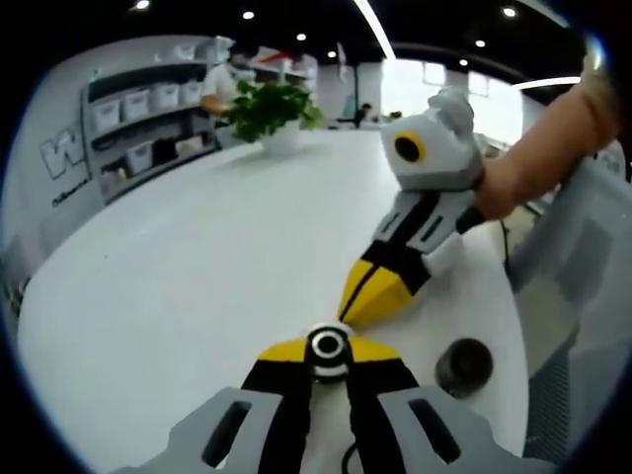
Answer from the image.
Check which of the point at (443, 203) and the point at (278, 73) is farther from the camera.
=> point at (278, 73)
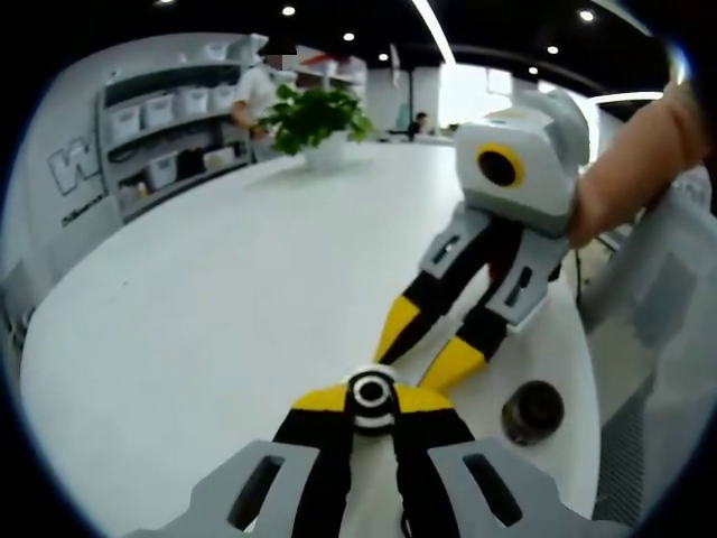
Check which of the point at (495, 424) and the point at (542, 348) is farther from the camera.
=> point at (542, 348)
